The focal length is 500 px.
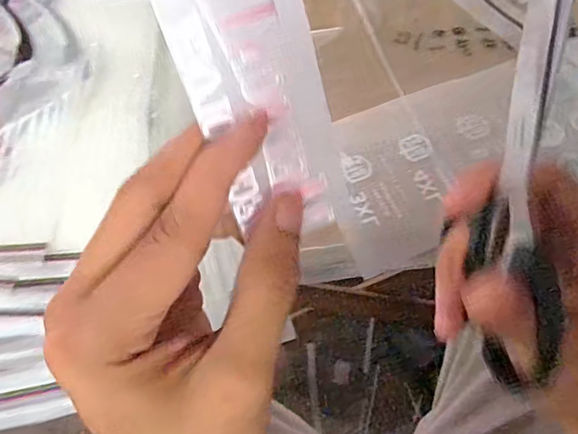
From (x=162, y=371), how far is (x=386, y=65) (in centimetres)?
30.9

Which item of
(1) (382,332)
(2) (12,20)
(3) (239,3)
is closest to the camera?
(3) (239,3)

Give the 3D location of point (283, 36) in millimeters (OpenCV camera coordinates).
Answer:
(-1, -56, 151)

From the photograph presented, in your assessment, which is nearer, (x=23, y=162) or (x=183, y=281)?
(x=183, y=281)

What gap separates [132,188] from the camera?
0.517 ft

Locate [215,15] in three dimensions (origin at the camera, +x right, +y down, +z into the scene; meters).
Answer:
(-0.021, -0.059, 0.142)

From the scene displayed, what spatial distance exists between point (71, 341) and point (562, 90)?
365mm

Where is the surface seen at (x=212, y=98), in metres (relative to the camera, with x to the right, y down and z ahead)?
(-0.023, -0.037, 0.151)

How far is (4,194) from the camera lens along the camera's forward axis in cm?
35.0

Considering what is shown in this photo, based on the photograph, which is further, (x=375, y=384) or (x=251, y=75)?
(x=375, y=384)

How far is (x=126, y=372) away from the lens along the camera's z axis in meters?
0.151

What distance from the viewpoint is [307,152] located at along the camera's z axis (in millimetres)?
171

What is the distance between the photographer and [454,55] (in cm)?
39.0

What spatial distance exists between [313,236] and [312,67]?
18.0cm

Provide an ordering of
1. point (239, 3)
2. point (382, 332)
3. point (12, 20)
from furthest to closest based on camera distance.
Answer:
point (12, 20) → point (382, 332) → point (239, 3)

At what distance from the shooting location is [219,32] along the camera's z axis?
0.474 feet

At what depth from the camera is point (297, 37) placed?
0.152 meters

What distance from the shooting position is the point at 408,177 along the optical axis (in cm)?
33.7

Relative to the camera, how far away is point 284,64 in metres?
0.155

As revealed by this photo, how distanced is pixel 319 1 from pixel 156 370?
0.362 m

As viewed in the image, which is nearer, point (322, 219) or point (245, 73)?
point (245, 73)

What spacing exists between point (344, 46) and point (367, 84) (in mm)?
44
